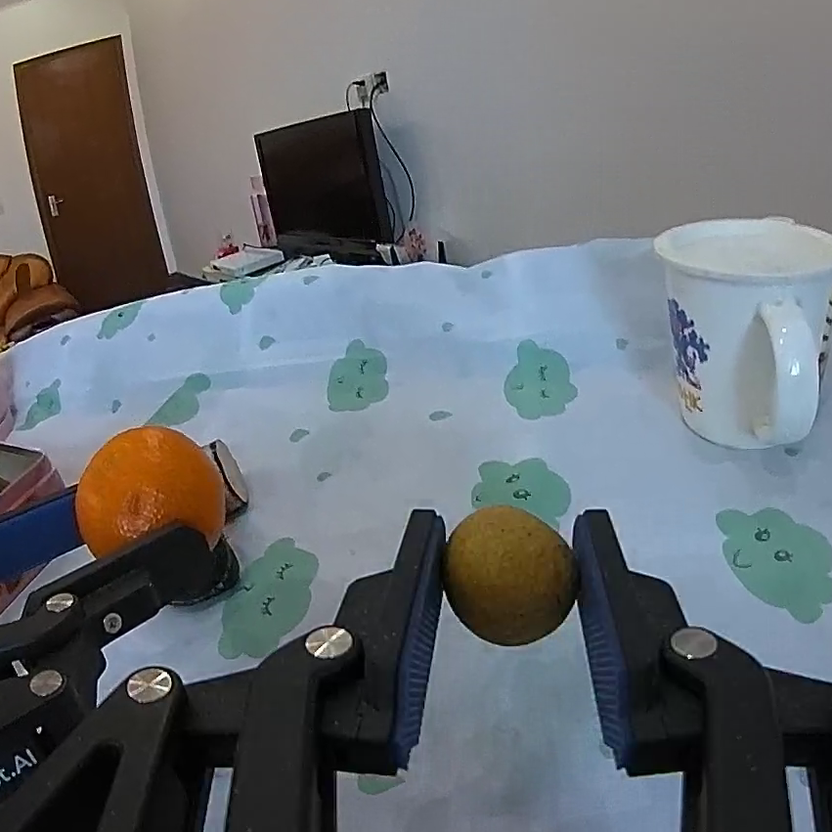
Straight-line distance, the orange at column 152, row 478 to the small yellow-brown fruit at column 509, row 576: 10.1 cm.
The width across the small yellow-brown fruit at column 509, row 576 works out to 2.6 cm.
Comparing how far the white mug and the orange are from the camera, the nearer is the orange.
The photo places the small yellow-brown fruit at column 509, row 576 at a depth of 10.3 cm.
